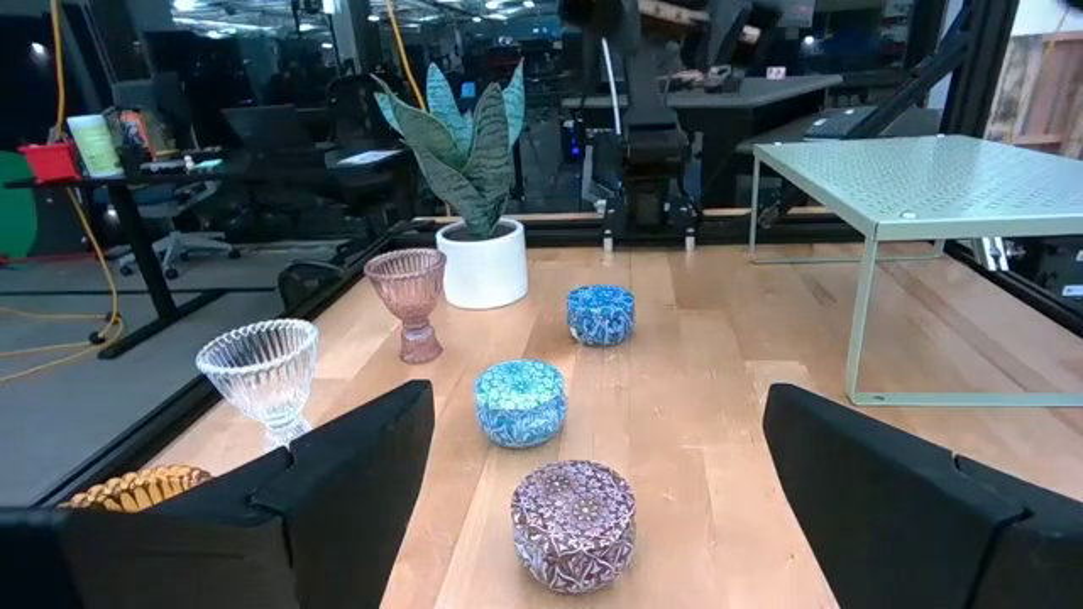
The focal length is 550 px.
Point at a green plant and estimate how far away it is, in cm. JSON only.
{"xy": [461, 144], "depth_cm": 53.6}
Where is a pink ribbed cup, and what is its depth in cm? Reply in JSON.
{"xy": [403, 271], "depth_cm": 48.7}
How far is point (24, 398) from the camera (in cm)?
210.6
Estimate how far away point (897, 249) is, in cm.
68.5
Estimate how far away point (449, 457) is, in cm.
37.1
